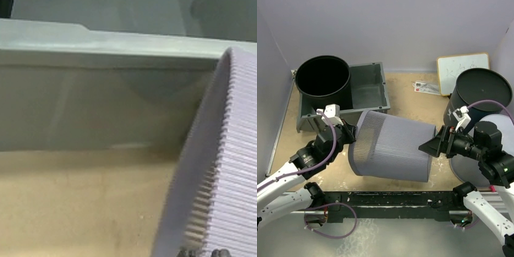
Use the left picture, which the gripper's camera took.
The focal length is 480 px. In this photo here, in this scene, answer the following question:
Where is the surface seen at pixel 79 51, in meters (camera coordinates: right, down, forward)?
(-0.022, -0.035, 0.238)

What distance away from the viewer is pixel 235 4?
376mm

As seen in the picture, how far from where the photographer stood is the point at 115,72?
27.2 cm

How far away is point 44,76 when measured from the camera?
26.9cm

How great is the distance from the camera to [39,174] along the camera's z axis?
369 millimetres

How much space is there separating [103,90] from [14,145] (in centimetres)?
10.2

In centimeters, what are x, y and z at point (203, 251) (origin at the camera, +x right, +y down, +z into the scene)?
(2.2, 3.6, 13.6)

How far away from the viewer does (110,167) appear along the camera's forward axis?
38.4 centimetres

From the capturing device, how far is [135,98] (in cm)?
30.6

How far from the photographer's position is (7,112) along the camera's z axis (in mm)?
310

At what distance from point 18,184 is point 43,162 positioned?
2.4 cm

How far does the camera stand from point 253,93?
0.571ft

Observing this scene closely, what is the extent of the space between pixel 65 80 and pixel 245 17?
16.1 centimetres

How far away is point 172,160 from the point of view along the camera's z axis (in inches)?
15.71

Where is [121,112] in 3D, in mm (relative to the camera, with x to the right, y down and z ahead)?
(-3, -10, 323)

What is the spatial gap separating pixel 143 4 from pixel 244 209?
33.7 cm

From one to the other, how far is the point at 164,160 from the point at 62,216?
9.3cm

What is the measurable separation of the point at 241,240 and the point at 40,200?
0.242m

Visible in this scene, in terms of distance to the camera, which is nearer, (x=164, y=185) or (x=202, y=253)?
(x=202, y=253)
